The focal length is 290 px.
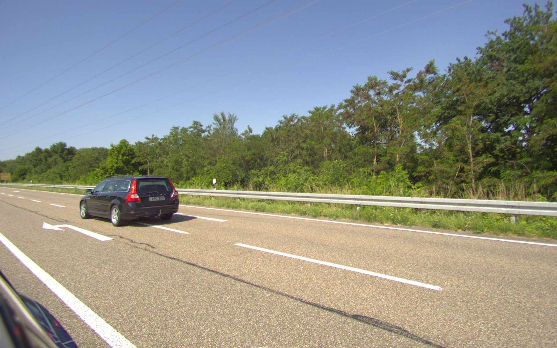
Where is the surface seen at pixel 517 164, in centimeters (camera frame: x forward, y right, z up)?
(1926, 1618, 54)

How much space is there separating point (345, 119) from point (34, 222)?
684 inches

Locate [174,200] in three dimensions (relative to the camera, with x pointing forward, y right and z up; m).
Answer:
(7.94, -2.75, -0.73)

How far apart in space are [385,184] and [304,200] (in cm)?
559

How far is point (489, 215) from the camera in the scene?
24.1 ft

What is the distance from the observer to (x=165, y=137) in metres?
35.3

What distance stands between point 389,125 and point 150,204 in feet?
68.4

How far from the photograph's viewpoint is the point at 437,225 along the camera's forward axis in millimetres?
7594

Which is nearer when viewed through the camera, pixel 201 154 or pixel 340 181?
pixel 340 181

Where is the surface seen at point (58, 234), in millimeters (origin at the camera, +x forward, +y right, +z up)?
(7794, -5820, -1605)

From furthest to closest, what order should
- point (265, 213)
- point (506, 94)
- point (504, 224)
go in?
point (506, 94) > point (265, 213) > point (504, 224)

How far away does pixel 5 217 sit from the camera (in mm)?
11628

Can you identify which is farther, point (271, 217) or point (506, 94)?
point (506, 94)

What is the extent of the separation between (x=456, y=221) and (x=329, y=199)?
12.7ft

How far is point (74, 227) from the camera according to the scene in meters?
8.68

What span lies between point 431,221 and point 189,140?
30.3 m

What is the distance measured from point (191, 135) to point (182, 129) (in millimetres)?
2484

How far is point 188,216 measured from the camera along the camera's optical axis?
26.3 ft

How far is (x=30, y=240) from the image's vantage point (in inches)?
275

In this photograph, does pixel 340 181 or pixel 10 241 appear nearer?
pixel 10 241

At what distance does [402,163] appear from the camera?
18.1m

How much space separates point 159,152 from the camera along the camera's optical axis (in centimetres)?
3806

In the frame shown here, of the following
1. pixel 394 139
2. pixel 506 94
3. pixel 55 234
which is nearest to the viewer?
pixel 55 234
